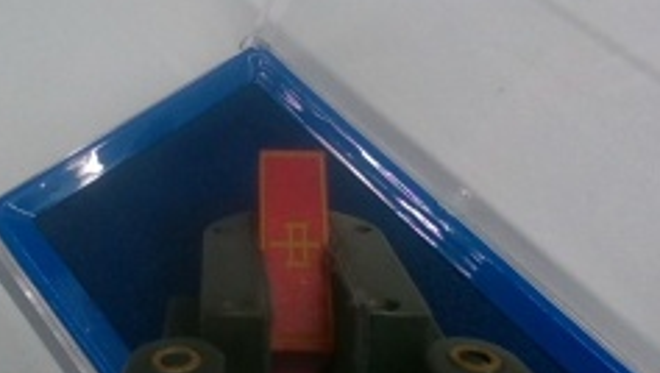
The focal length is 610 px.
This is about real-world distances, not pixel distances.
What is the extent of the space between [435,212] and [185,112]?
0.211 ft

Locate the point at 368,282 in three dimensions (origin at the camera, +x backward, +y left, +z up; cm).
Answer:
(-8.4, -0.5, -1.3)

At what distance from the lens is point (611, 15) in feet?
0.71

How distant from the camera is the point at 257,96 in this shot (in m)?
0.15

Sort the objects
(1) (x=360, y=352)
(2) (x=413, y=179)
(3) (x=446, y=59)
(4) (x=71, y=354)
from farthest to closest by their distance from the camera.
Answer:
(3) (x=446, y=59), (2) (x=413, y=179), (4) (x=71, y=354), (1) (x=360, y=352)

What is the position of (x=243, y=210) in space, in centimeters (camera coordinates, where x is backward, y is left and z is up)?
(-13.6, 2.0, -0.5)

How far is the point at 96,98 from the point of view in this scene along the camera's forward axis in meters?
0.17

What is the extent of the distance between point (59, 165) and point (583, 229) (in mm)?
133

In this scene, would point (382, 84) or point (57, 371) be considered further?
point (382, 84)

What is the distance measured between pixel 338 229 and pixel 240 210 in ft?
0.14

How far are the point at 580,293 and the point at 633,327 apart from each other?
14 millimetres

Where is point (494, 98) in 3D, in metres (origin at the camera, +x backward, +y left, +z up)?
(-0.188, -0.047, 0.025)

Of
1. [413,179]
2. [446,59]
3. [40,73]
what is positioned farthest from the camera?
[446,59]

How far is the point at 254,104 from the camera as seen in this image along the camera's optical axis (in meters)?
0.15

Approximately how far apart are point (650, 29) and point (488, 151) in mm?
79

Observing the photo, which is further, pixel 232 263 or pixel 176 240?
pixel 176 240

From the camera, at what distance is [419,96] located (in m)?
0.18

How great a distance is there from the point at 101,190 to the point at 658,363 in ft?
0.44

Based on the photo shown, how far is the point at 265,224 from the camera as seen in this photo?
0.315 feet

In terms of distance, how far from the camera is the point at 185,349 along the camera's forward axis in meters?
0.07

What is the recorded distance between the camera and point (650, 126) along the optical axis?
0.629ft

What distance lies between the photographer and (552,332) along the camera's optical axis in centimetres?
13.1

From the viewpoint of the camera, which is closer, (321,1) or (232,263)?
(232,263)
